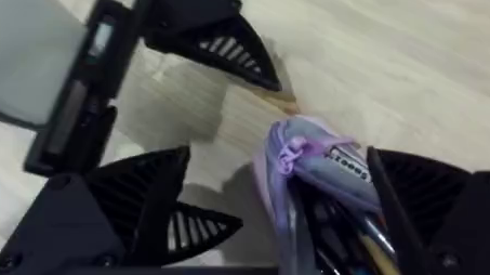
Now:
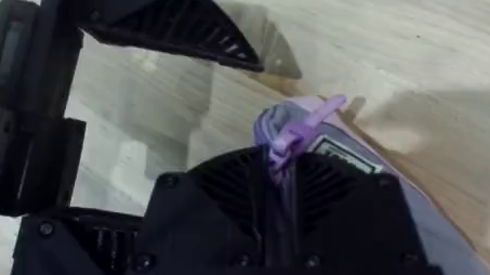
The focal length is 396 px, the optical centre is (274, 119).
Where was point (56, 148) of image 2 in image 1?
[103, 127]
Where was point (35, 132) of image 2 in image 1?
[95, 106]
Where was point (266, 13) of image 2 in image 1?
[275, 45]
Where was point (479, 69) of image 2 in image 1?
[452, 109]
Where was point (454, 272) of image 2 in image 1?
hidden
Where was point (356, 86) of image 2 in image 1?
[352, 113]
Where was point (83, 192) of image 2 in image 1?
hidden
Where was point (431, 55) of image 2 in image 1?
[415, 94]
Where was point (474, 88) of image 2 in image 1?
[447, 123]
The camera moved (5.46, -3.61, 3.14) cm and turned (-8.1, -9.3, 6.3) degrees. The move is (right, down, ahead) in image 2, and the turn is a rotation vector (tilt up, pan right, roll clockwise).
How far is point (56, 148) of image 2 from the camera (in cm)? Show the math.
Match in image 1: (103, 127)
Lens distortion: small
Without the rotation = (103, 127) rotated by (8.1, 9.3, -6.3) degrees = (173, 86)
Parallax in x = 173 − 56 = 117 px
Pixels from centre = 173 − 274 = -101 px
Depth = (focal length × move right − pixels from centre × move ahead) / parallax = (396 × 5.46 − (-101) × 3.14) / 117 = (2162.16 − (-317.14)) / 117 = 2479.3 / 117 = 21.2 cm
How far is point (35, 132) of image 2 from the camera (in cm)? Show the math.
Match in image 1: (95, 106)
Lens distortion: small
Without the rotation = (95, 106) rotated by (8.1, 9.3, -6.3) degrees = (163, 67)
Parallax in x = 163 − 35 = 128 px
Pixels from centre = 163 − 274 = -111 px
Depth = (focal length × move right − pixels from centre × move ahead) / parallax = (396 × 5.46 − (-111) × 3.14) / 128 = (2162.16 − (-348.54)) / 128 = 2510.7 / 128 = 19.6 cm
